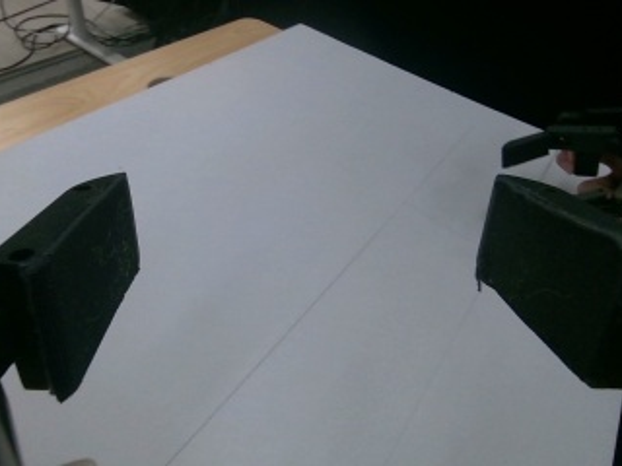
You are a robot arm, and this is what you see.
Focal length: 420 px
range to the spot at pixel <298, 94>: 50 cm.
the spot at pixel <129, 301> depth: 27 cm.
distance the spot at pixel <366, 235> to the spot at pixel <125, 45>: 200 cm.
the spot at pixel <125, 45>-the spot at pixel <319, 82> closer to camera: The spot at pixel <319, 82>.
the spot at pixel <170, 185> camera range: 36 cm.
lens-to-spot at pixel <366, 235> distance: 36 cm.
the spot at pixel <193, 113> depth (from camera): 43 cm.
